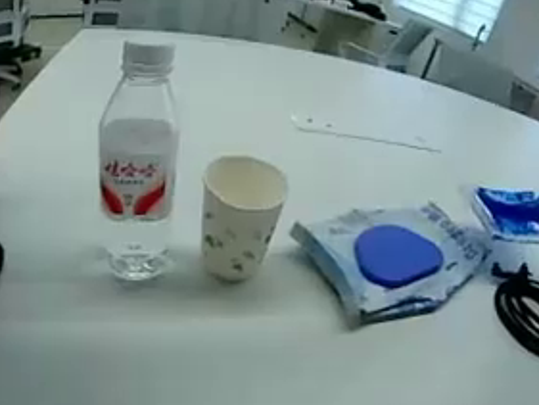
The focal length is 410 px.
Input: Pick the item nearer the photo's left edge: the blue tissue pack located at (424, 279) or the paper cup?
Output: The paper cup.
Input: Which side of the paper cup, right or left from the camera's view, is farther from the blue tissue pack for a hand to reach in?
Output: Left.
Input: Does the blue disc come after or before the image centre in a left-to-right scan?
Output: After.
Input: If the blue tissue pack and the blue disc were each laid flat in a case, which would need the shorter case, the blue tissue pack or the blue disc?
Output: The blue disc.
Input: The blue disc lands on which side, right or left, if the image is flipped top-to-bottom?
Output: Right.
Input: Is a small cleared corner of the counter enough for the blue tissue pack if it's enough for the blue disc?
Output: No.
